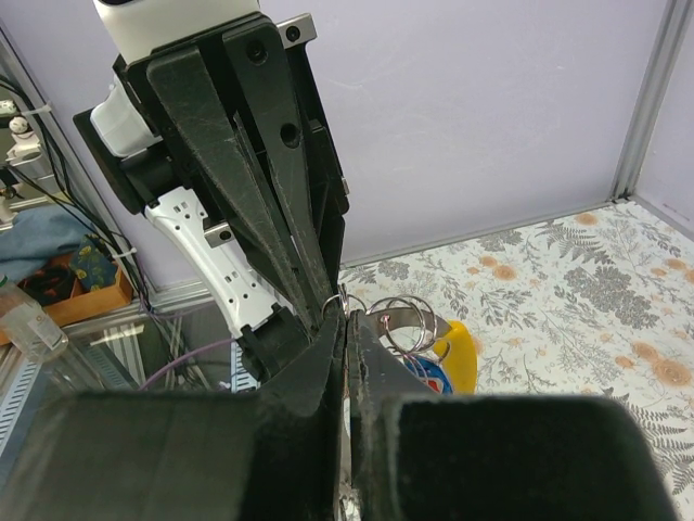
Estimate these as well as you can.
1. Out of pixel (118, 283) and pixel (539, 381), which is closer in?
Closer: pixel (539, 381)
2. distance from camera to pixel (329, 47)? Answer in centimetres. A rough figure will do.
Pixel (329, 47) sits about 64 centimeters away.
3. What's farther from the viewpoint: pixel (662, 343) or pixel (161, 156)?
That would be pixel (662, 343).
